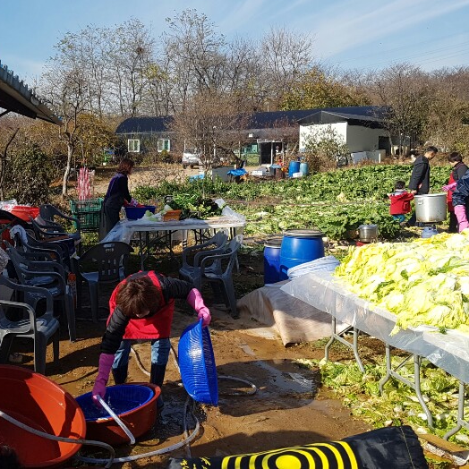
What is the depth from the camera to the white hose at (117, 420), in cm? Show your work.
Edge pixels: (95, 395), (135, 443)
True size parallel to the image plane ≈ 38.2 cm
Apparent size = √((135 - 95)² + (443 - 395)²) = 62 px
Focal length ≈ 560 px
Distance from the camera = focal length × true size / apparent size = 560 × 38.2 / 62 = 345.0 cm
